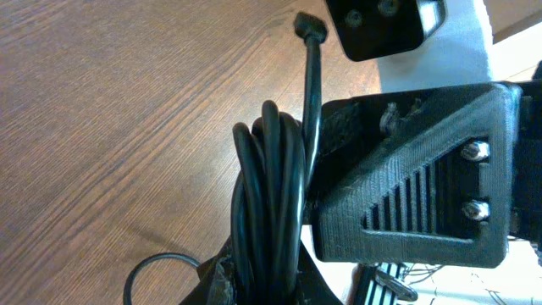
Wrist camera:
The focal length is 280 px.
Seen from the camera, pixel 152,177 lies further off than pixel 384,161 by about 0.208 m.
Depth-wise, pixel 183,71 exceeds pixel 340,163 by 0.208 m.
Pixel 201,39 is at a depth of 0.373 m.
